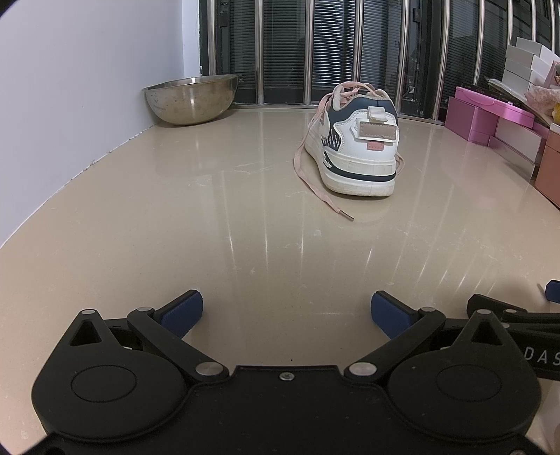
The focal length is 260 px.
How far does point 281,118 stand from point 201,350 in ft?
1.687

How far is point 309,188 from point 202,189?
0.367 ft

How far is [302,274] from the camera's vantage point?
0.167 metres

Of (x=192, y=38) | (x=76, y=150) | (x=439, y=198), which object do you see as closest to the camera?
(x=439, y=198)

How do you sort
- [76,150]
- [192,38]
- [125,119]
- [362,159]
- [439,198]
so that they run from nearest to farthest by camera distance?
1. [362,159]
2. [439,198]
3. [76,150]
4. [125,119]
5. [192,38]

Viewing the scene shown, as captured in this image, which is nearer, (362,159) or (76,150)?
(362,159)

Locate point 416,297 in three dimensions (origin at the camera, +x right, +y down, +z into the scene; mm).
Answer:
(83, 44, 149)

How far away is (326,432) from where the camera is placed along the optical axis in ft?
0.129

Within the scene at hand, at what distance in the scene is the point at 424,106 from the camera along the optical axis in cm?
64.4

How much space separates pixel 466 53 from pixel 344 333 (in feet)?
2.808

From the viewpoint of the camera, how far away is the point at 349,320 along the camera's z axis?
137mm

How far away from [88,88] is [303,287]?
19.20 inches

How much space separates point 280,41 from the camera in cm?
57.0

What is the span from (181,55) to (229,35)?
0.161 m

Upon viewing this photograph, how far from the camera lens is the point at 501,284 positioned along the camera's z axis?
15.0 cm

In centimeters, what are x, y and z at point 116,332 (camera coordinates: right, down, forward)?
(-6.5, 3.9, 7.7)

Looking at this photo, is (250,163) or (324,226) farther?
(250,163)

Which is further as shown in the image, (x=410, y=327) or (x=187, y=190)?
(x=187, y=190)

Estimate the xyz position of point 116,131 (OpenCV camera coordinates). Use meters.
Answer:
(-0.350, -0.200, 0.414)

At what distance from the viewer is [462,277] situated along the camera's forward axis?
16.0cm

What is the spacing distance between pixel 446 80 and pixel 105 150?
889 mm

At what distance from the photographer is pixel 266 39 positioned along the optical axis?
565mm

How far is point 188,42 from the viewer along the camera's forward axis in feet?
1.954
